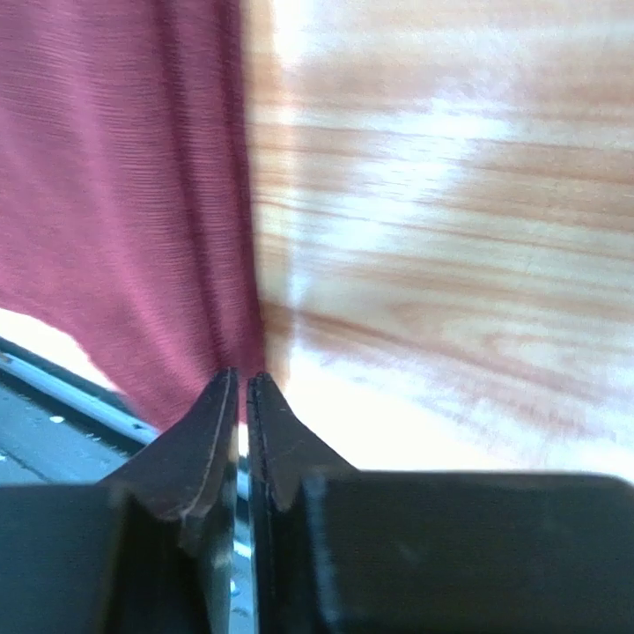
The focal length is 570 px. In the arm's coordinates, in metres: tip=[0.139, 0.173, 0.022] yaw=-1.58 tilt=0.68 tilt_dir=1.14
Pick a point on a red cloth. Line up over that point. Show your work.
Red cloth: pixel (32, 120)
Spot straight below the gripper: (271, 351)
Offset right in the image: about -0.081 m
Offset up in the image: about 0.052 m
Image right, in the arm's axes = (cos(yaw), sin(yaw)) = (cos(-1.58), sin(-1.58)) = (-0.009, -1.000)
Image up, in the arm's axes = (-sin(yaw), cos(yaw)) = (1.000, -0.009)
Move = offset right * image right + offset up * image up = -0.081 * (-0.009, -1.000) + 0.052 * (1.000, -0.009) = (0.053, 0.081) m
Target = tip + move = (0.139, 0.173) + (0.053, 0.081) = (0.192, 0.254) m
Distance to move = sqrt(0.053^2 + 0.081^2) = 0.097 m
Lined up already (within 0.02 m)? 0.097 >= 0.02, so no
